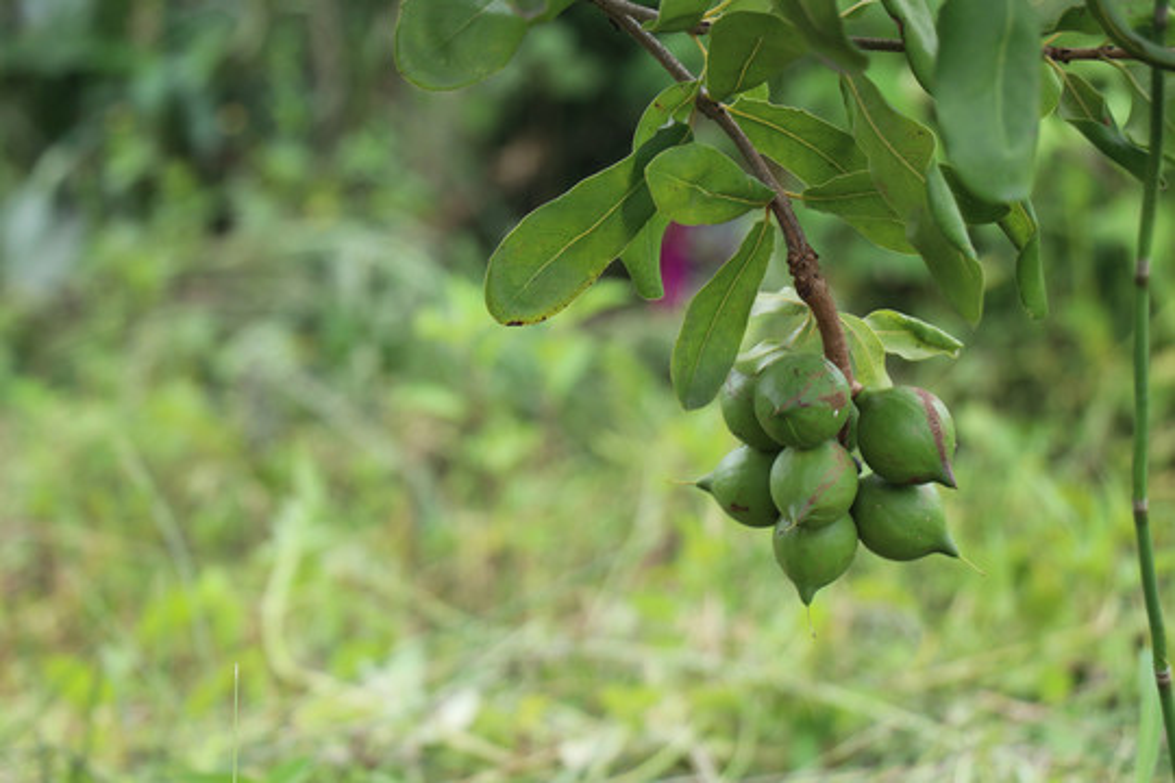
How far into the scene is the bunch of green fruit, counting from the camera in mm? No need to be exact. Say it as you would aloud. Five hundred fifty-four millimetres.
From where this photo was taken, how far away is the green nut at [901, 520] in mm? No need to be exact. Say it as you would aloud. Five hundred seventy-one millimetres.
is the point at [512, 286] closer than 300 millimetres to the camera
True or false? False.
